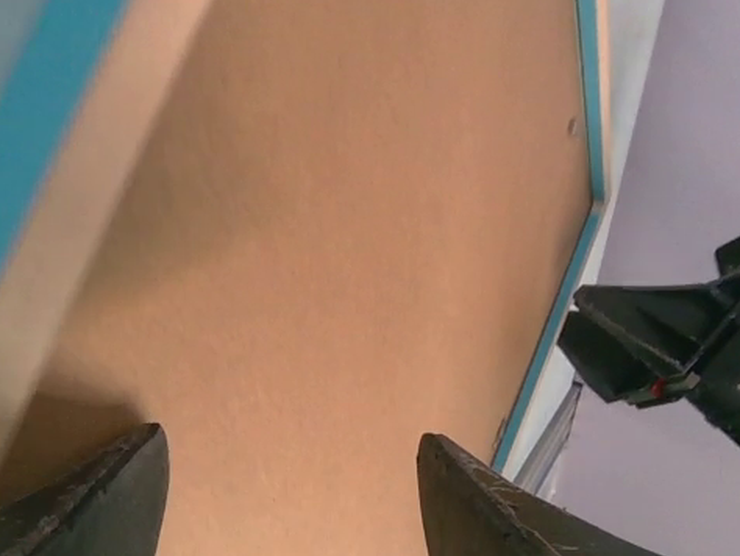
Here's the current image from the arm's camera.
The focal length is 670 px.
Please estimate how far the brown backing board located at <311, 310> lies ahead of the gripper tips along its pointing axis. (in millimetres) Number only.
65
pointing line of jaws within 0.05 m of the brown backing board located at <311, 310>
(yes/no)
Yes
